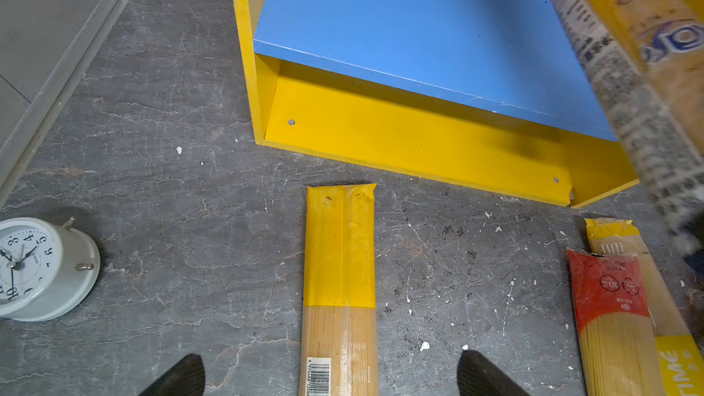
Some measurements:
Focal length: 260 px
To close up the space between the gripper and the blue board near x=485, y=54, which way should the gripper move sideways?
right
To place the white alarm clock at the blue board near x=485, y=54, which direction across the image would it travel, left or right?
right
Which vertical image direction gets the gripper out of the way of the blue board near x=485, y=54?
down
